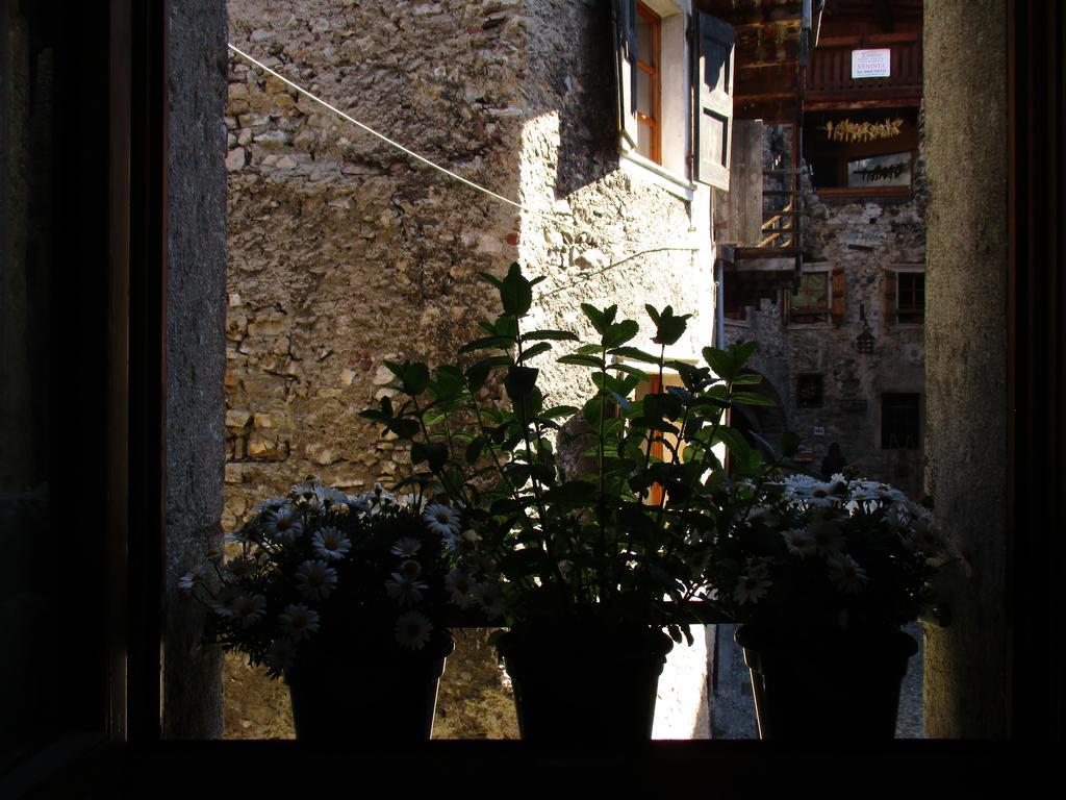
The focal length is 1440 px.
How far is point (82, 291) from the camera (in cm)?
136.3
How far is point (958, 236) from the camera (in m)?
1.484
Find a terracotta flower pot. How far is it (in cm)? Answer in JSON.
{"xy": [827, 680], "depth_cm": 142.4}
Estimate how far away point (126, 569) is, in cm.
138.5
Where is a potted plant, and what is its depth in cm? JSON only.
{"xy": [574, 503], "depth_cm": 144.2}
